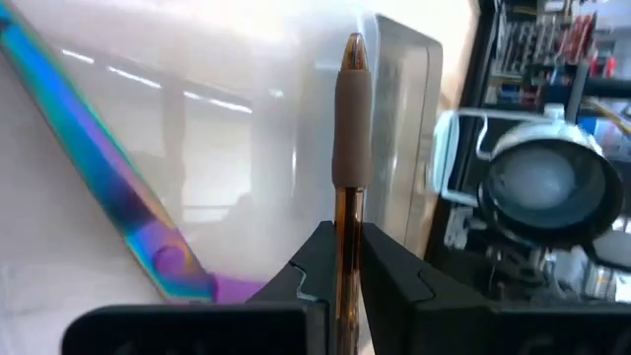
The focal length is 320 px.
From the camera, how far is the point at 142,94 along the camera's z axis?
98 millimetres

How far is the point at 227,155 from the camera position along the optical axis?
0.128 m

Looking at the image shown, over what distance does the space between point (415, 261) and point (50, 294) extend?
100 mm

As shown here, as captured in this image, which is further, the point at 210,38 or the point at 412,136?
the point at 412,136

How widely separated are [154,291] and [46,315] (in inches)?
1.23

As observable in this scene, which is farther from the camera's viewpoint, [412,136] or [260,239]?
[412,136]

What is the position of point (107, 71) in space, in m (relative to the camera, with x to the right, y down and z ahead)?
(-0.059, -0.031, 0.089)

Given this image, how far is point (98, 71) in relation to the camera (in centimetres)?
8.7

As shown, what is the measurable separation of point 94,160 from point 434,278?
0.092m

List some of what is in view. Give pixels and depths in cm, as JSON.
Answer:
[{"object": "dark red pen", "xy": [352, 128], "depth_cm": 9.3}]

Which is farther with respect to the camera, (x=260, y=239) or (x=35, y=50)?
(x=260, y=239)

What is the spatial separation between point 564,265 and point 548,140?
18.3cm

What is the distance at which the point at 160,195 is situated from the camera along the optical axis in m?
0.108

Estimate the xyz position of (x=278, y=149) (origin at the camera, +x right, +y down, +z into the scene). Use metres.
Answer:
(-0.019, -0.015, 0.151)

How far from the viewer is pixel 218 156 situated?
0.409 ft

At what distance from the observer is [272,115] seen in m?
0.143

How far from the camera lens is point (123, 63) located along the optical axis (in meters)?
0.092

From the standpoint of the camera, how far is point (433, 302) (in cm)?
5.7
